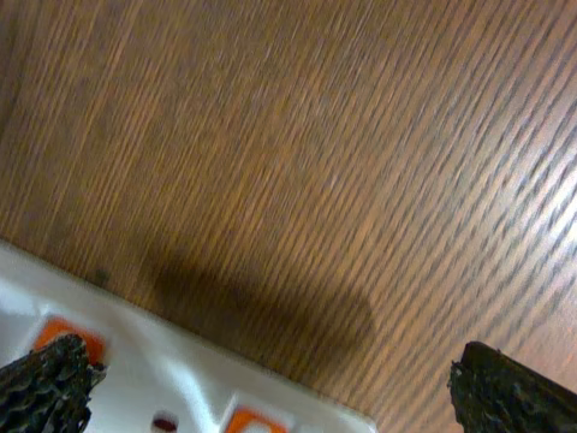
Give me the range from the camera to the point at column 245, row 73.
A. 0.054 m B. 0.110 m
B.
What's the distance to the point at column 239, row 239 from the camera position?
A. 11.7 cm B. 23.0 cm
A.
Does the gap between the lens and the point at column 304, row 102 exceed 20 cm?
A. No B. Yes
A.
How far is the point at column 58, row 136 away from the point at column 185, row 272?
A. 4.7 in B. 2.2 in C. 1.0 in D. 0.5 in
B.
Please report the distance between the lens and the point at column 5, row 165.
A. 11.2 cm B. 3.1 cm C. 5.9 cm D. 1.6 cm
A.
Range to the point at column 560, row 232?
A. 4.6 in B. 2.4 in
A.
